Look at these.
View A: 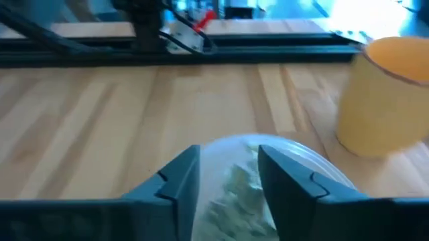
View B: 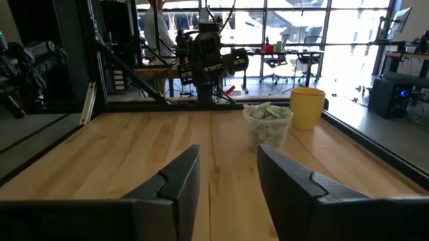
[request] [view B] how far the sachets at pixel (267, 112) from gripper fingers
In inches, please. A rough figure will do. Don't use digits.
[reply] fifteen inches
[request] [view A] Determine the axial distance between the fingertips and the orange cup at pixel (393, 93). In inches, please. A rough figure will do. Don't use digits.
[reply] three inches
